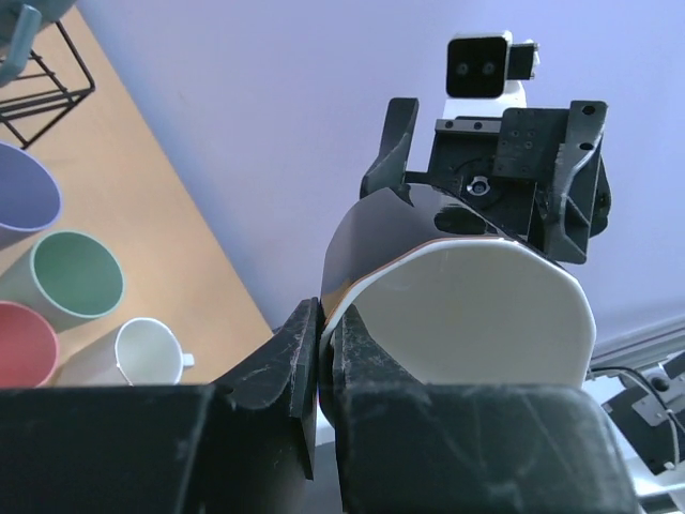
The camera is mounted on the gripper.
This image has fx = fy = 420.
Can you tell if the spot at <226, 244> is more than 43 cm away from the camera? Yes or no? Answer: yes
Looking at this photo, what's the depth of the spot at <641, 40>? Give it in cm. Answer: I'd estimate 63.2 cm.
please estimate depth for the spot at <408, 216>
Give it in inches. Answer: I'd say 6.0 in.
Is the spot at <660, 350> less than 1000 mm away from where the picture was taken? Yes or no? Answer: yes
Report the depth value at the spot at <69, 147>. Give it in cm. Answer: Close to 58.6 cm.
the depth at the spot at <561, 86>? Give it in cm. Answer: Estimated at 66.5 cm.
